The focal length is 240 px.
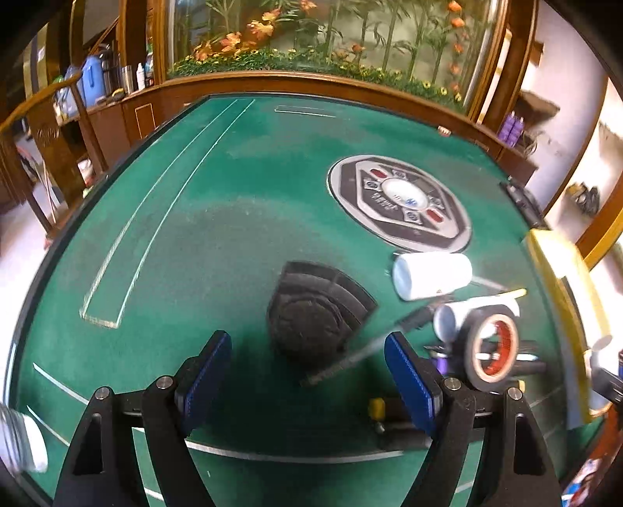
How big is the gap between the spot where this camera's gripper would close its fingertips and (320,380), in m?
0.032

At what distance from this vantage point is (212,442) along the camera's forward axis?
10.1cm

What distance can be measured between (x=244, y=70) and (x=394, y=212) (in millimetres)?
1202

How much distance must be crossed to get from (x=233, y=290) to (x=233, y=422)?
0.289 ft

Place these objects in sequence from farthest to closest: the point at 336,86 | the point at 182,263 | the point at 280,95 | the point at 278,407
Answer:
the point at 336,86, the point at 280,95, the point at 182,263, the point at 278,407

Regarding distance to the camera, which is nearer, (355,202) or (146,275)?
(146,275)

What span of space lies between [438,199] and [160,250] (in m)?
0.317

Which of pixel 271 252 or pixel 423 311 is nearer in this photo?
pixel 423 311

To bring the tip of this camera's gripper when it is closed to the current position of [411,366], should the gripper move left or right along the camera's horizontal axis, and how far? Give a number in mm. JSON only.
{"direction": "right", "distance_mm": 40}

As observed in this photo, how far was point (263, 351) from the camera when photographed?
139mm

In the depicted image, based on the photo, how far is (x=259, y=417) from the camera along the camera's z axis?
115 millimetres

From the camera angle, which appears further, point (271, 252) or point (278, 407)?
point (271, 252)

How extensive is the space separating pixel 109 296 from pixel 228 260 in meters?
0.107

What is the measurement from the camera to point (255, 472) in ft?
0.308

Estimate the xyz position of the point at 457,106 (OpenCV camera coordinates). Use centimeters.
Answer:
(87.2, -94.6, 94.5)

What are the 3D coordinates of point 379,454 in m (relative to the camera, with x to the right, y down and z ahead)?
(0.043, 0.110, 0.106)

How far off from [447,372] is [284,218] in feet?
0.606

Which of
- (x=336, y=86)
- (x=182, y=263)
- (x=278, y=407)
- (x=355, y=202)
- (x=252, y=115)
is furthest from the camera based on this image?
(x=336, y=86)

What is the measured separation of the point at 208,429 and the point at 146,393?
64 mm

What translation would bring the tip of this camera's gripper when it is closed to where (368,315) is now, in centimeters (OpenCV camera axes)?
(3.5, -0.9, 0.1)

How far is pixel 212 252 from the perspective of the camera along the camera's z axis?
0.586 ft

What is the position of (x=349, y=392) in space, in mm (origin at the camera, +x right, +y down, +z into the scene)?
(25, 74, 129)

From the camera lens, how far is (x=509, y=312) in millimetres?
119

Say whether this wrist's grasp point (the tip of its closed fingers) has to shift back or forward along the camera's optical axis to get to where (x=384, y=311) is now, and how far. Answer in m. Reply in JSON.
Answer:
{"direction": "forward", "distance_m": 0.035}

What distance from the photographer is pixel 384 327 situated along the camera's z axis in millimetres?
157

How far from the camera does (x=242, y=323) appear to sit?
148 mm

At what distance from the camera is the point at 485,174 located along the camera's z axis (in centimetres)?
38.8
